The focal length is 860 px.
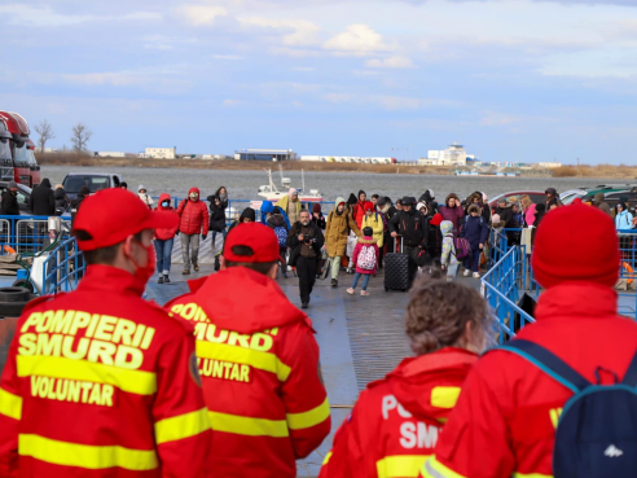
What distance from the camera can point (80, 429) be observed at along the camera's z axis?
8.94 feet

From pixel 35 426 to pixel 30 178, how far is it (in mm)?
33459

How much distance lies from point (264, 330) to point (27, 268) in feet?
39.8

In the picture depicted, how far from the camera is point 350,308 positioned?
1443 centimetres

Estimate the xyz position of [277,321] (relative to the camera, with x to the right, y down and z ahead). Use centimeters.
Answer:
(-17, 34, 357)

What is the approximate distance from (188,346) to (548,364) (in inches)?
45.0

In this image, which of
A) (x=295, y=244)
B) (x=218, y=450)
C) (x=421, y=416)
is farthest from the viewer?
(x=295, y=244)

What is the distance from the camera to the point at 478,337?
2764mm

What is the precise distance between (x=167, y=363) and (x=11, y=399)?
63 cm

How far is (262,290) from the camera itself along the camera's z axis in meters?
3.71

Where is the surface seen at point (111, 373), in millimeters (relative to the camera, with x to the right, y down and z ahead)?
(-646, 422, 2703)

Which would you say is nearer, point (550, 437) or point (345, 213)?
point (550, 437)

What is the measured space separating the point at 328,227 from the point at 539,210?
14.6ft

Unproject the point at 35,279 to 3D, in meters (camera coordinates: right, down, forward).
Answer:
(-4.44, 0.63, 13.62)

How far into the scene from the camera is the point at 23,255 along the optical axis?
17.2 m

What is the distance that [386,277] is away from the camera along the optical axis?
1611 centimetres

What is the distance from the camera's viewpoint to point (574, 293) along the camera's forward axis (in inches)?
95.1

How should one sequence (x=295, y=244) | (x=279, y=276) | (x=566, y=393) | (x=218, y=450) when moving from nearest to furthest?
(x=566, y=393) → (x=218, y=450) → (x=295, y=244) → (x=279, y=276)

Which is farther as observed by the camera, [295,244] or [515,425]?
[295,244]

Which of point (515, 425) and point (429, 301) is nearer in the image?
point (515, 425)

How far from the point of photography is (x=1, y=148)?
30.8m

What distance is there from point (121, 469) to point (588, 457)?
144cm

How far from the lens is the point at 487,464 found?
7.34 feet
